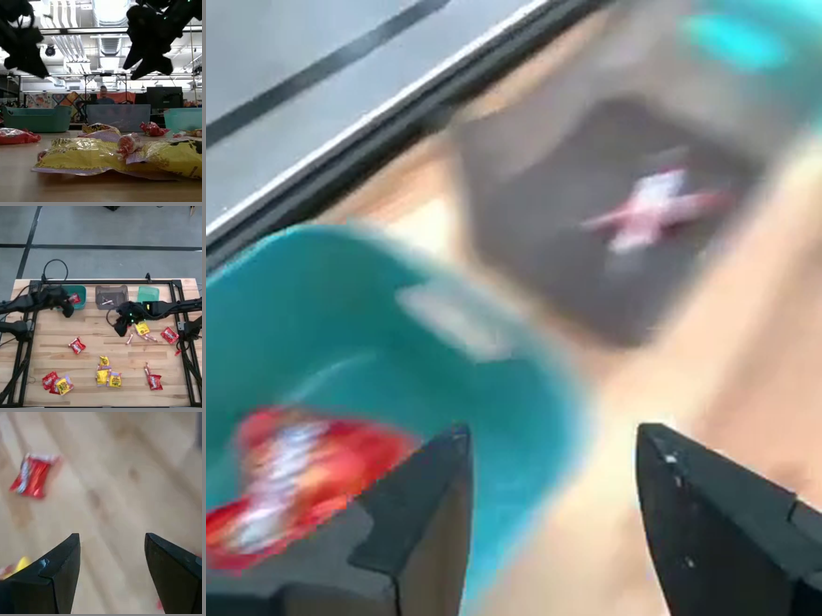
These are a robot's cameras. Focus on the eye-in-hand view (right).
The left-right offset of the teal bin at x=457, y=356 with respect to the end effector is 2.9 centimetres to the left.
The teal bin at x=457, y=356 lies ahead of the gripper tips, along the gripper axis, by 14.1 centimetres.
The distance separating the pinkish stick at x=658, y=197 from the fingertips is 25.8 centimetres.
